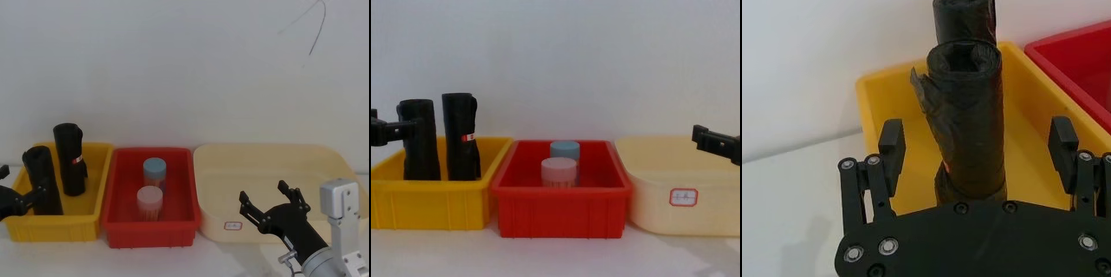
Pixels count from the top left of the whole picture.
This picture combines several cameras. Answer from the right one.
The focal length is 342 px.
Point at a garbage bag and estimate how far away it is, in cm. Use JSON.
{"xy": [967, 114], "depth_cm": 17.9}
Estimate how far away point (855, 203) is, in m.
0.136
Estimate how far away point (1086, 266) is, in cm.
9.9
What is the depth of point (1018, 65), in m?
0.370
